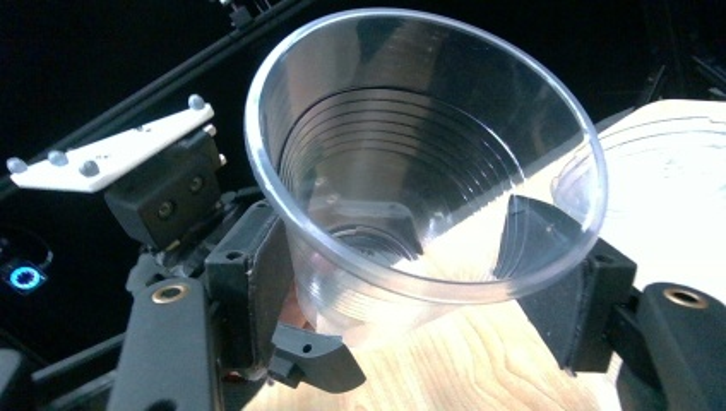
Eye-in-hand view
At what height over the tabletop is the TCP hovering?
Approximately 0.191m.
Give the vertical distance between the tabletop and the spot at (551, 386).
Approximately 0.000m.
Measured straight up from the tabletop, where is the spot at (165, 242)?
Approximately 0.208m.
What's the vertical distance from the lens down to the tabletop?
Approximately 0.244m.
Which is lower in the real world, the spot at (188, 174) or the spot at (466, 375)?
The spot at (466, 375).
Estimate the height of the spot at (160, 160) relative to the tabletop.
Approximately 0.241m.
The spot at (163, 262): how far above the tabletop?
Approximately 0.201m.
